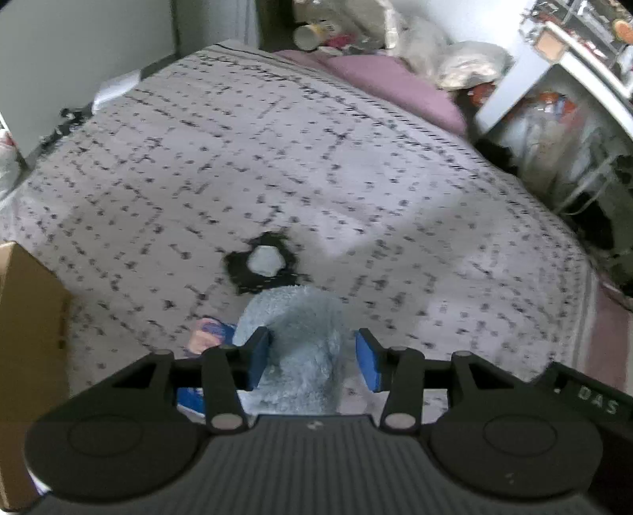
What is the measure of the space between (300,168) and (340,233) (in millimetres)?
87

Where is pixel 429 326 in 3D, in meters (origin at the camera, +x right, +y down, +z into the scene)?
(0.096, 0.058, 0.232)

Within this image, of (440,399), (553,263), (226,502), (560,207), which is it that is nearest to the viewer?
(226,502)

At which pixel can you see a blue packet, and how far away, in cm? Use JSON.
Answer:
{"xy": [206, 337], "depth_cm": 19.3}

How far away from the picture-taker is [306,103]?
0.349 meters

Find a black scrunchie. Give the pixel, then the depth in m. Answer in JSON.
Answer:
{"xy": [263, 263], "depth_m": 0.231}

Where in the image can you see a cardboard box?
(27, 317)

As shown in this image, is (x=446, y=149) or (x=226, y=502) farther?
(x=446, y=149)

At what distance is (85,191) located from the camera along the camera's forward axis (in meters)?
0.260

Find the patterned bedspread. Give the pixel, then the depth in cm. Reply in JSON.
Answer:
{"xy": [317, 166], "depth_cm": 30.6}

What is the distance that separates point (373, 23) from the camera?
18.24 inches

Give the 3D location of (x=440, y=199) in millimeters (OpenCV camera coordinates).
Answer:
(137, -65, 304)

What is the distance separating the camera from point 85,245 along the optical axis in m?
0.235

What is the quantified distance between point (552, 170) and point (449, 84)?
1.135ft

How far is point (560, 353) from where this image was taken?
24.6 centimetres

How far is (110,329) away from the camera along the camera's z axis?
20.5cm

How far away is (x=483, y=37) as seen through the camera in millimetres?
526

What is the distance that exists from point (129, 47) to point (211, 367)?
1524 millimetres

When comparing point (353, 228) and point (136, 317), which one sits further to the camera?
point (353, 228)

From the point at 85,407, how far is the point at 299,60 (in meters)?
0.549

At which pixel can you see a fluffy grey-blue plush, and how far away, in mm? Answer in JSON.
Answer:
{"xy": [299, 341], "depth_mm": 134}

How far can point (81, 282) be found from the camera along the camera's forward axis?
218 mm
